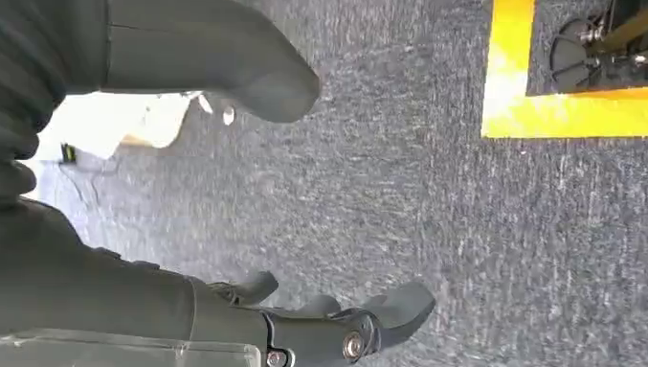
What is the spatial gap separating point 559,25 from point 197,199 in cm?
85.1

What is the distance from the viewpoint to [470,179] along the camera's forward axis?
63.2 cm

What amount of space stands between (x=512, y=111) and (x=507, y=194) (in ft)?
0.396

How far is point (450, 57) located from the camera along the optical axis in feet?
2.194

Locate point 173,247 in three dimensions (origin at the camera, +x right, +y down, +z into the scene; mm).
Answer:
(-408, 174, 1115)

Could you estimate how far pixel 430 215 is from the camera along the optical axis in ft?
2.198

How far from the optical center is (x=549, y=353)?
543 millimetres

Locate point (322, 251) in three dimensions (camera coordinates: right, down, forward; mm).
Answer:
(-4, 132, 803)

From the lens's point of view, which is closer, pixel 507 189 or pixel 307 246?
pixel 507 189

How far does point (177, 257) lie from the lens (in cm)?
109.8

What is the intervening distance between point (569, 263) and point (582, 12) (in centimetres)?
33.3

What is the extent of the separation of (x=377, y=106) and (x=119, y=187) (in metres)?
0.965

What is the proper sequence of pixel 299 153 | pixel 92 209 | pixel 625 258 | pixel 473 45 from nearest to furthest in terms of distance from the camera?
1. pixel 625 258
2. pixel 473 45
3. pixel 299 153
4. pixel 92 209

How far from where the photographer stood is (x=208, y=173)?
1.041 metres

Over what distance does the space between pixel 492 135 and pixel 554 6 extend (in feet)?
0.629

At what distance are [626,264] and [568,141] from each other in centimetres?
16.9

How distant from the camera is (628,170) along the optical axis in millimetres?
505

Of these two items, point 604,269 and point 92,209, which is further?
point 92,209

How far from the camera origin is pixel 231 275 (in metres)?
0.962

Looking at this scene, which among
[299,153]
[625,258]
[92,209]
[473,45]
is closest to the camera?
[625,258]

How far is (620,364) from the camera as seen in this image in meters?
0.493

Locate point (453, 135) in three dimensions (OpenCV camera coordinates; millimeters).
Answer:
(204, -75, 655)
